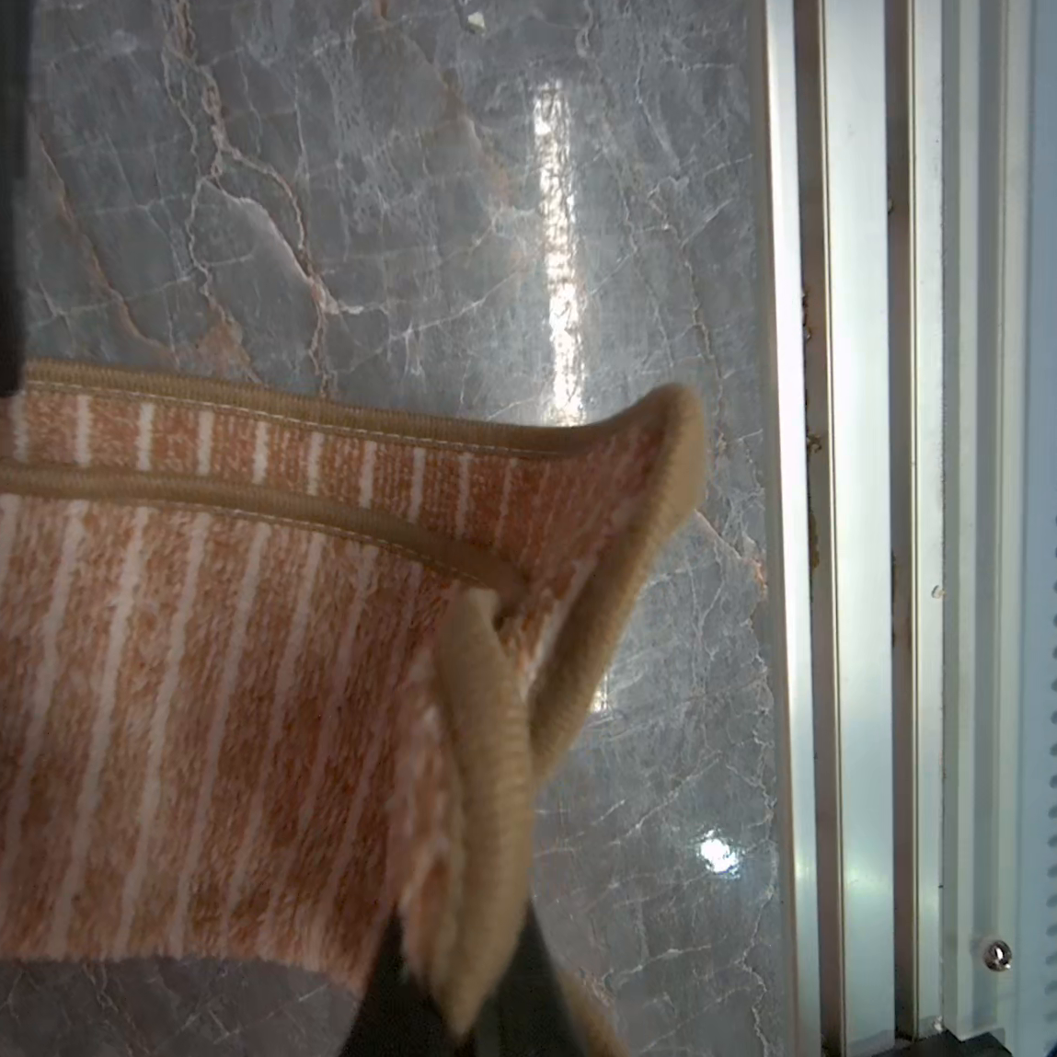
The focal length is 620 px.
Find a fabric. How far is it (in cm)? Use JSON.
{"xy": [220, 642], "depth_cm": 14.4}
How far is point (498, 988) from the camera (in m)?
0.063
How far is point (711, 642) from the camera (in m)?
0.186
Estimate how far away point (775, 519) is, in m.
0.186
